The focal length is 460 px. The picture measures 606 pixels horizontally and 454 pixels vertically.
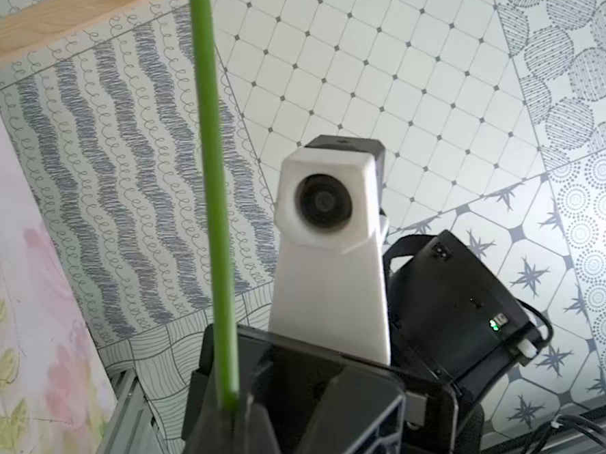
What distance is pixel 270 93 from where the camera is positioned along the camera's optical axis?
57.9 centimetres

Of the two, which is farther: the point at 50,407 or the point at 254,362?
the point at 50,407

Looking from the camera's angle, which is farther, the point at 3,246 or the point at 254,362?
the point at 3,246

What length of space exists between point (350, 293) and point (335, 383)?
0.126 ft

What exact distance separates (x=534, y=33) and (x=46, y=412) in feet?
2.208

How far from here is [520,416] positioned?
2.389 ft

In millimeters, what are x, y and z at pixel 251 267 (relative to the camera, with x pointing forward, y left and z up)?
(624, 73, -48)

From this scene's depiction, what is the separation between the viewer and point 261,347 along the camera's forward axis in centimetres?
18.1

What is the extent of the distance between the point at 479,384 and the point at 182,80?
45.8cm

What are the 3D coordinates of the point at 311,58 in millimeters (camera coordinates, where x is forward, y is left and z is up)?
(576, -8, 202)

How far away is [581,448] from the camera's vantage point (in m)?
0.687

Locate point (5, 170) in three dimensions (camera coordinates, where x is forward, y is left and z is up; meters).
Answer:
(0.446, 0.318, 0.056)

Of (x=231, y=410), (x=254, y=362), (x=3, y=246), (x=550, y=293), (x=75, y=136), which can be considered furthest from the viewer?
(x=550, y=293)

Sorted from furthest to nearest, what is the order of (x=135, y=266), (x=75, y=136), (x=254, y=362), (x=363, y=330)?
(x=135, y=266) > (x=75, y=136) > (x=363, y=330) > (x=254, y=362)

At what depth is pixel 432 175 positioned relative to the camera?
62.6 centimetres

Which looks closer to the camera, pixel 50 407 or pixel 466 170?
pixel 50 407

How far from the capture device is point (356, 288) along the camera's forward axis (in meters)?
0.189

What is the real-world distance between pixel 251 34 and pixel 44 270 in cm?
36.0

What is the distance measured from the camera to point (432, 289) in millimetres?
252

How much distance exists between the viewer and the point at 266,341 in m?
0.184

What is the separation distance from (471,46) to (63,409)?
1.976 ft

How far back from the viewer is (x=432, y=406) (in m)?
0.185

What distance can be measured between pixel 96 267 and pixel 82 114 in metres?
0.194
